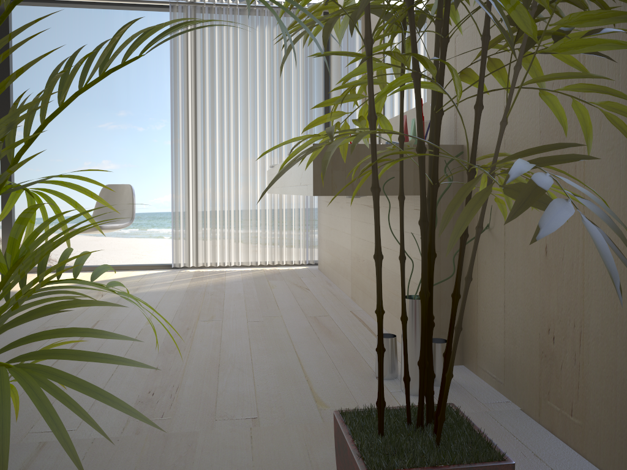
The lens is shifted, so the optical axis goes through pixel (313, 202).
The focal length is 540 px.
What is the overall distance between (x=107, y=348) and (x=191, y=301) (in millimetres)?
917

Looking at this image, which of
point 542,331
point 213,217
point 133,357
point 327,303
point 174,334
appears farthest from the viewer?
point 213,217

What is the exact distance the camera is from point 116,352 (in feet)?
6.82

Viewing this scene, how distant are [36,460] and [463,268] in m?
1.38

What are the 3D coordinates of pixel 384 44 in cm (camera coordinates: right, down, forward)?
(11, -25, 87)

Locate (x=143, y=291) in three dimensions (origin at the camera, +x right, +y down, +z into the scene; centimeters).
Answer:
(-105, 55, 334)

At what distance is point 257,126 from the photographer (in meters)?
4.25

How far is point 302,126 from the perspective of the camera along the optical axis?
434 centimetres

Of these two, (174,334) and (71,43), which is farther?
(71,43)

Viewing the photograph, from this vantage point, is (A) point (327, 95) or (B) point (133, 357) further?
(A) point (327, 95)

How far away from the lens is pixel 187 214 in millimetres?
4195

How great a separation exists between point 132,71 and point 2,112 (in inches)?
415

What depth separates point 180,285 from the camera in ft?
11.7

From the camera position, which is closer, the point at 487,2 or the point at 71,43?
the point at 487,2

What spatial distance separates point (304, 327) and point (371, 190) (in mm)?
1836

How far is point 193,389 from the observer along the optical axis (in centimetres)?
168

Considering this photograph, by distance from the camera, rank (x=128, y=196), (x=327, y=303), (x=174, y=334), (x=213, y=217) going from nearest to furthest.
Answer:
(x=174, y=334) < (x=327, y=303) < (x=128, y=196) < (x=213, y=217)

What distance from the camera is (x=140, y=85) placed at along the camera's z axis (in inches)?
554

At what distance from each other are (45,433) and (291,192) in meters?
1.40

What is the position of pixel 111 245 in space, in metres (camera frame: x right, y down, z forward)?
(-5.21, 1.10, 13.94)

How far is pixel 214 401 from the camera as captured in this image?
62.6 inches

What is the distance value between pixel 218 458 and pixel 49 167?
13727 mm

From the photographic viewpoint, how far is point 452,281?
189 centimetres
